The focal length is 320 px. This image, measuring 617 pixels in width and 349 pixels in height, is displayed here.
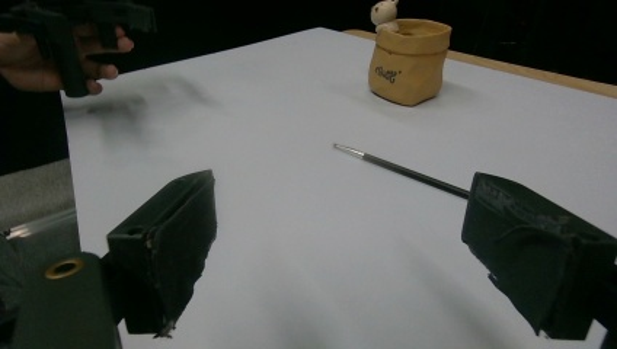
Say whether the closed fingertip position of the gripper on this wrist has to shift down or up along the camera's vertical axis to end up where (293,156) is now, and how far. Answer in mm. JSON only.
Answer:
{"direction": "up", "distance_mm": 23}

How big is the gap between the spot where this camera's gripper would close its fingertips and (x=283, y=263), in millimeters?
103

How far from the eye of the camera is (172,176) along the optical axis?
284 millimetres

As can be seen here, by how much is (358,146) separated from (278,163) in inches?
3.08

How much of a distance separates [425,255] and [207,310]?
13.4 centimetres

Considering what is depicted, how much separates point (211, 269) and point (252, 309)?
41mm

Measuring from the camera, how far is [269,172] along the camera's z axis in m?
0.279

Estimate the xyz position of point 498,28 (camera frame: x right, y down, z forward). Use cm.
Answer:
(91.8, -70.4, 151.3)

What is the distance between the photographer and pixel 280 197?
252 millimetres

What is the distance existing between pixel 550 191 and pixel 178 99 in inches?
16.60

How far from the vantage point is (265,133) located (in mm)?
337

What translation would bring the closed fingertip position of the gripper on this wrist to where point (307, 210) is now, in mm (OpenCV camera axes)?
(-9, 20, 125)

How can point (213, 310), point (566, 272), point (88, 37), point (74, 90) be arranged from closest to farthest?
point (566, 272) < point (213, 310) < point (74, 90) < point (88, 37)

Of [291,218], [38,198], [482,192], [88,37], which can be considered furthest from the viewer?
[38,198]

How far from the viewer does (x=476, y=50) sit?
1.576 m

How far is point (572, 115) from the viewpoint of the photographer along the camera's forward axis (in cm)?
31.7

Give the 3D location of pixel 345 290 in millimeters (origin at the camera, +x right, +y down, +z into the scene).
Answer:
(22, 67, 181)

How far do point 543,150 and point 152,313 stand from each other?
0.320 m

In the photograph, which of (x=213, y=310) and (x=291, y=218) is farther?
(x=291, y=218)

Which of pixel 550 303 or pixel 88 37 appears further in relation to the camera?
pixel 88 37

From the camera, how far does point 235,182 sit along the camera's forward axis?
0.271 m

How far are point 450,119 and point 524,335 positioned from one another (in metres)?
0.226

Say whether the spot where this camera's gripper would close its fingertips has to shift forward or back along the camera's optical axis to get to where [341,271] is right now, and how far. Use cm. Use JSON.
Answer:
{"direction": "forward", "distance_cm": 8.0}

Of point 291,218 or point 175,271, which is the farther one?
point 291,218

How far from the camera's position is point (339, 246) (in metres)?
0.207

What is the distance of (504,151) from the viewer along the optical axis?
0.277m

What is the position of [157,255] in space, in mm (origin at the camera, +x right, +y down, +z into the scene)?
(-30, 16, 64)
